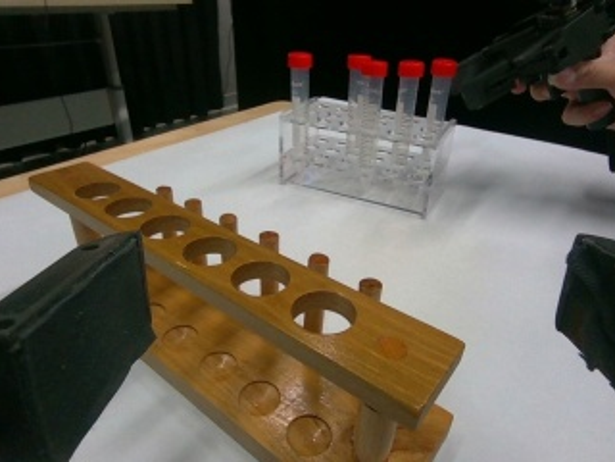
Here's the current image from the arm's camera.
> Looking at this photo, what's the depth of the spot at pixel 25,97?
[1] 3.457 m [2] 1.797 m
2
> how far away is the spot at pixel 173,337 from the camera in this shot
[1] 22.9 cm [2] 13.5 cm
1
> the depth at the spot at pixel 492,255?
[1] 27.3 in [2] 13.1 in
2
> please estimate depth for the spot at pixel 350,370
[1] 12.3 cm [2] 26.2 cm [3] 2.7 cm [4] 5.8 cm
1
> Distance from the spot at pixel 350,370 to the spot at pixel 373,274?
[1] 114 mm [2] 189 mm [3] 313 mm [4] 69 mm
2
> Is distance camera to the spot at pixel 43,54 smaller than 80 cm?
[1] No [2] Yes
1
